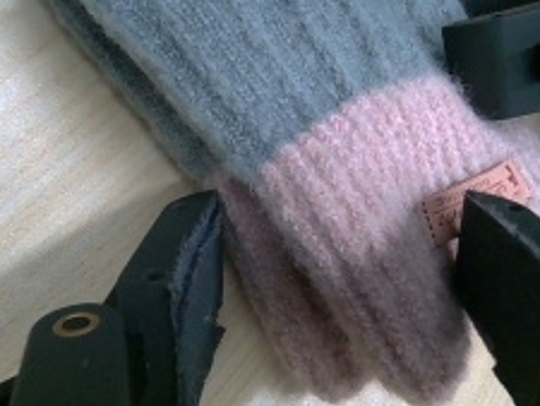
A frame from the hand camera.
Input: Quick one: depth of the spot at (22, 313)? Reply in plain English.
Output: Around 9.3 centimeters.
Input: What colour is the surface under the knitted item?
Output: Pale beige
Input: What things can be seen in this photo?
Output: A two-tone knitted item with a small label, on a pale wood-grain surface, with black gripper parts around it.
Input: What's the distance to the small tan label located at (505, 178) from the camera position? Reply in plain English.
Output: Estimated at 11.8 centimeters.
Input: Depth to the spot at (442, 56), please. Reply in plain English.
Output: About 12.7 centimeters from the camera.
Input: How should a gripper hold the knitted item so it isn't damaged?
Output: Gently, without snagging the yarn
